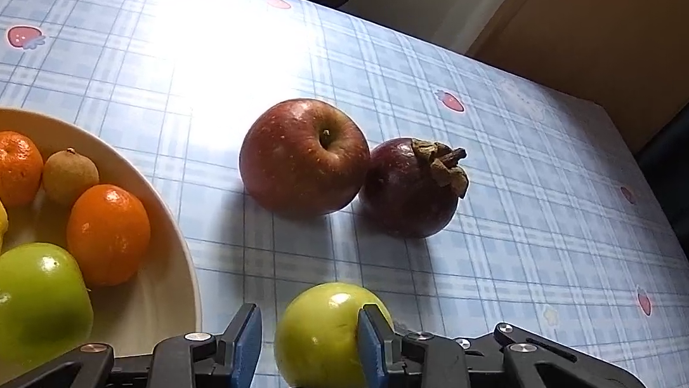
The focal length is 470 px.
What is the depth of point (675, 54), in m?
0.516
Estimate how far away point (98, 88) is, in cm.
26.5
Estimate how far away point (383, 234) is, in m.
0.286
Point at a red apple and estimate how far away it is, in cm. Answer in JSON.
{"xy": [303, 158], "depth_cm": 22.4}
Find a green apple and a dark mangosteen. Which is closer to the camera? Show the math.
Green apple: at (320, 345), depth: about 15.7 cm
Dark mangosteen: at (412, 187), depth: about 25.4 cm
Comparison: 15.7 < 25.4
Answer: green apple
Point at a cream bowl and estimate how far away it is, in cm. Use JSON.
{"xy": [164, 231], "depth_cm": 20.2}
